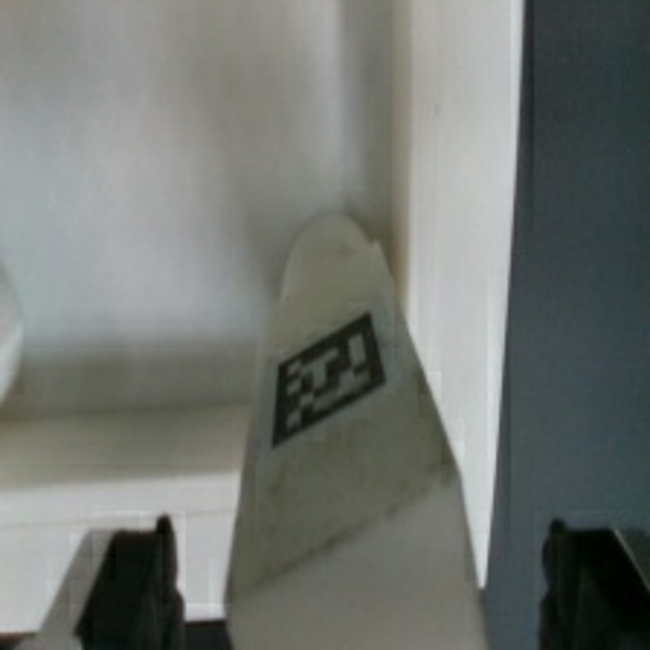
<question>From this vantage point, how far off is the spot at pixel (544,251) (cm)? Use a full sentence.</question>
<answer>The estimated depth of the spot at pixel (544,251) from the camera is 15.2 cm.</answer>
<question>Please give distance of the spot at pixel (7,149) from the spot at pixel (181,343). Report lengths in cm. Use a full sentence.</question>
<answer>Taking depth into account, the spot at pixel (7,149) and the spot at pixel (181,343) are 5.8 cm apart.</answer>
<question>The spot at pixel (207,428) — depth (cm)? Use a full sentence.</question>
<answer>Seen from the camera, the spot at pixel (207,428) lies at a depth of 14.4 cm.</answer>
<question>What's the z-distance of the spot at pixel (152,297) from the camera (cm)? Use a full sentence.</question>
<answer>The depth of the spot at pixel (152,297) is 14.5 cm.</answer>
